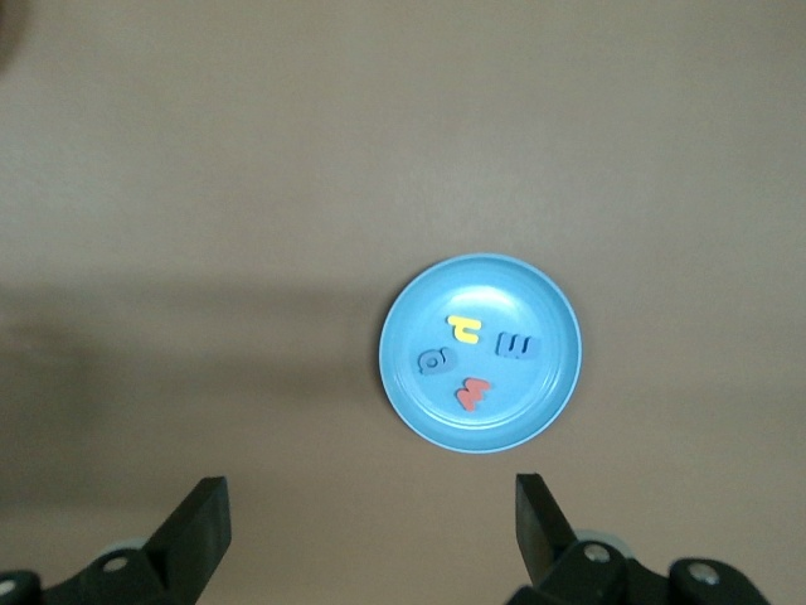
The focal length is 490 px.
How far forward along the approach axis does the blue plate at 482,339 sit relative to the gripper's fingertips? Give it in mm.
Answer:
325
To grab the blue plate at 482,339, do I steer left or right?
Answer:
right
